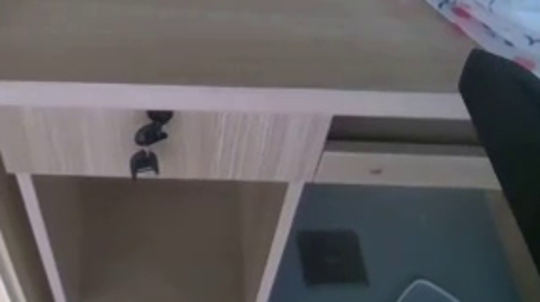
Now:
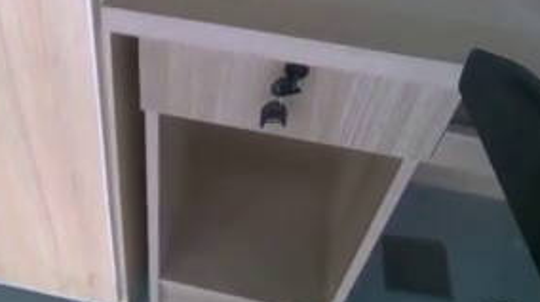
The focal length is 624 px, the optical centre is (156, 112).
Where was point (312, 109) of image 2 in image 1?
[185, 150]
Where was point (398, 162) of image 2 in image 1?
[284, 185]
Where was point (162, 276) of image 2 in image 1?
out of view
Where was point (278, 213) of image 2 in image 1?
[187, 232]
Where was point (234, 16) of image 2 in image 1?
[83, 68]
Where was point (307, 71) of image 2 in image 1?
[170, 115]
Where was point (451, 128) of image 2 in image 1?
[330, 147]
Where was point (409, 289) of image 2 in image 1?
[327, 283]
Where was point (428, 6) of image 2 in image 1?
[285, 27]
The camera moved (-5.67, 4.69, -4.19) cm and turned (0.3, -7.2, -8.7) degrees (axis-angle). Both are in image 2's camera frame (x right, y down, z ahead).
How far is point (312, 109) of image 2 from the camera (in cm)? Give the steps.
In image 1: (185, 150)
Lens distortion: small
Corrected for the turn = (185, 150) rotated by (-0.3, 7.2, 8.7) degrees = (258, 164)
Shift in y = 164 - 109 = 55 px
Pixels from centre = 164 - 112 = 52 px
Depth = (focal length · move down - pixels from centre · move ahead) / shift = (624 · 4.69 - 52 · (-4.19)) / 55 = (2926.56 - (-217.88)) / 55 = 3144.44 / 55 = 57.2 cm
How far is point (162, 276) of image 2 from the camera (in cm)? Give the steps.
In image 1: out of view, so can't triangulate
Estimated depth ≈ 98.3 cm
